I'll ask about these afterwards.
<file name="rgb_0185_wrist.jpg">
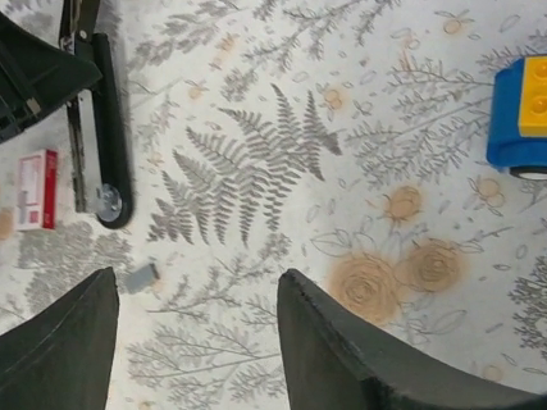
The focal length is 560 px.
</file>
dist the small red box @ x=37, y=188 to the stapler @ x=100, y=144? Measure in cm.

8.3

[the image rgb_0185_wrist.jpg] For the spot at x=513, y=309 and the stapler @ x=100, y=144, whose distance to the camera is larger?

stapler @ x=100, y=144

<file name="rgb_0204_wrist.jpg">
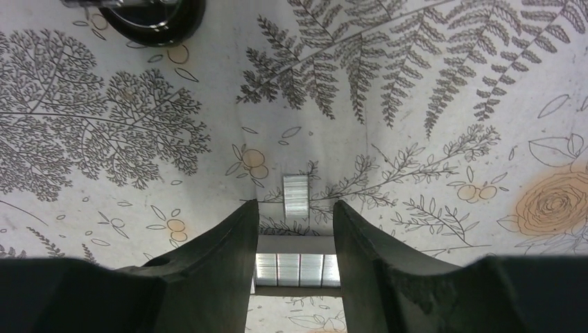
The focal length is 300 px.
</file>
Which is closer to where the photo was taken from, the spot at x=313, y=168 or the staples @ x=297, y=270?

spot at x=313, y=168

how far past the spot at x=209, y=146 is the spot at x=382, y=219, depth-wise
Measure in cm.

2.1

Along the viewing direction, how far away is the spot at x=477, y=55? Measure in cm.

11.3

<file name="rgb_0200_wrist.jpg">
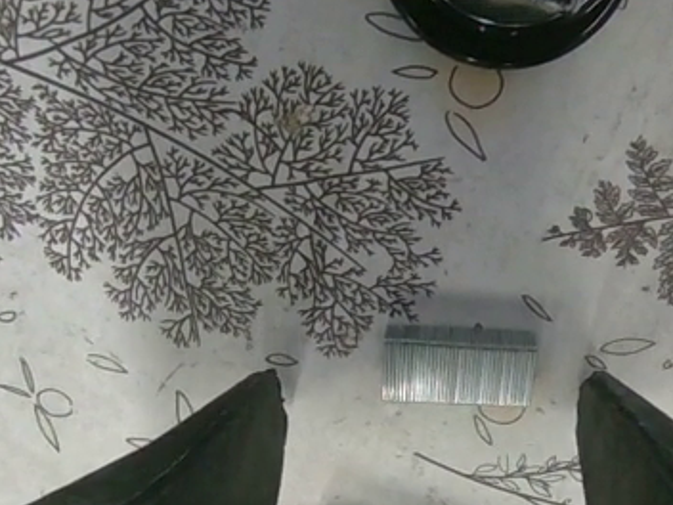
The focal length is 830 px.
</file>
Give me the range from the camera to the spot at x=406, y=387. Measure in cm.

15.1

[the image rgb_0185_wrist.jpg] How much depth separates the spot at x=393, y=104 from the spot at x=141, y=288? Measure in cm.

5.4

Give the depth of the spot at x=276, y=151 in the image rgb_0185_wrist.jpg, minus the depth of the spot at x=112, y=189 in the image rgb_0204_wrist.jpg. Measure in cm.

22.5

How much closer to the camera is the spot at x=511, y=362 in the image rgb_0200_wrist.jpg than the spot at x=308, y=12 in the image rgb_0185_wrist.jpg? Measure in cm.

23.4

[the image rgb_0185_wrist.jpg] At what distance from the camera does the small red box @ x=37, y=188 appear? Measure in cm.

44.5

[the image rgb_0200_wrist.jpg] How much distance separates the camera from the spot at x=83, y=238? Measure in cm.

14.8

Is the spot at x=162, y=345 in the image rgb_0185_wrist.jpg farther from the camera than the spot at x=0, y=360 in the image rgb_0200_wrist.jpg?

Yes

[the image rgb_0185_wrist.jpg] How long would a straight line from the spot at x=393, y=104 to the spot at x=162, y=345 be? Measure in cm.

22.5

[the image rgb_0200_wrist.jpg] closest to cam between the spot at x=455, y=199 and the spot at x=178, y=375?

spot at x=455, y=199

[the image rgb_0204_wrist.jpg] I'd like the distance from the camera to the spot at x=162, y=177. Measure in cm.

14.4

